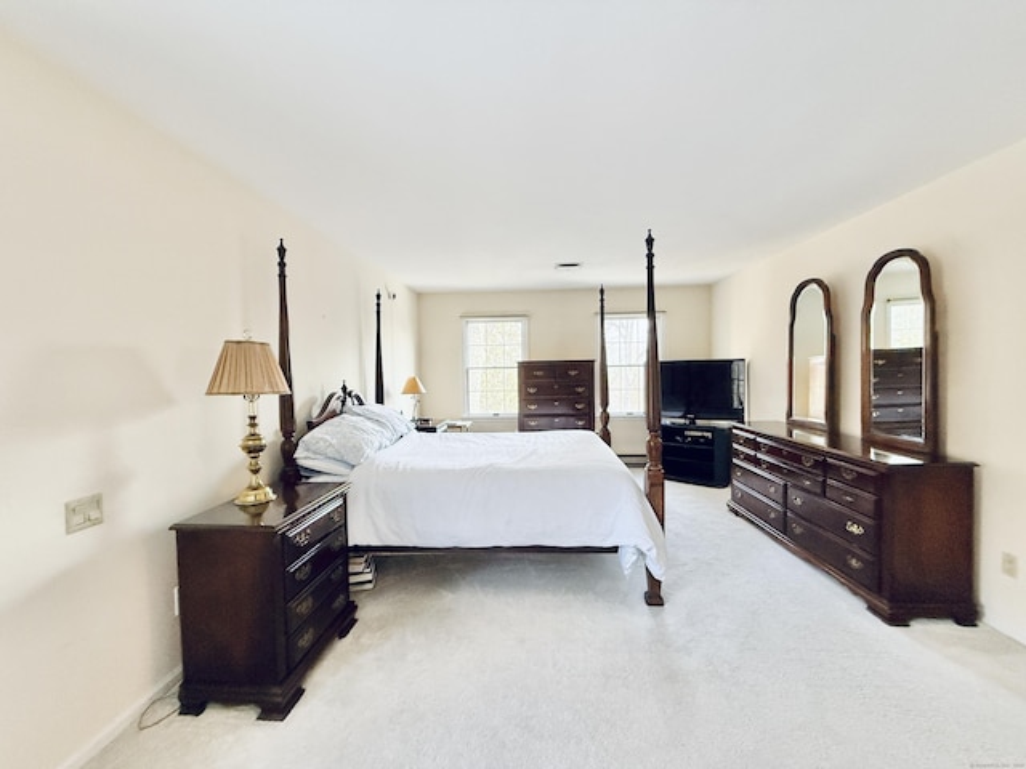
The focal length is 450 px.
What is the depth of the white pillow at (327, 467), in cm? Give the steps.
Edges: (296, 462), (353, 470)
Actual size ≈ 35.0 cm
Size in pixels = √((353 − 296)² + (470 − 462)²) = 58 px
Depth = focal length × actual size ÷ size in pixels = 450 × 35.0 ÷ 58 = 271.6 cm
